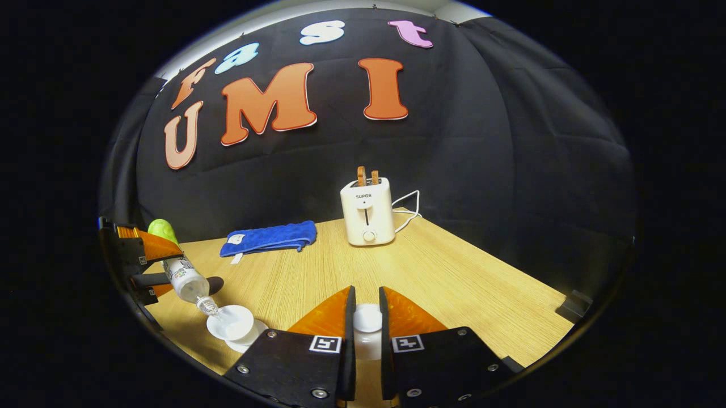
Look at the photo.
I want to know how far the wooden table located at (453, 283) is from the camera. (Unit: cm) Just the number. 26.6
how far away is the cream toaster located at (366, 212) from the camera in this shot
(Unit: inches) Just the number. 17.5
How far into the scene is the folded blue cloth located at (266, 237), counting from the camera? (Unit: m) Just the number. 0.552
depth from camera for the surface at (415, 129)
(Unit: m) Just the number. 0.621
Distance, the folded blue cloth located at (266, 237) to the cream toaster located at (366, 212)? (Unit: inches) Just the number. 14.5
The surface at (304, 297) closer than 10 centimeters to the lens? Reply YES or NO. NO
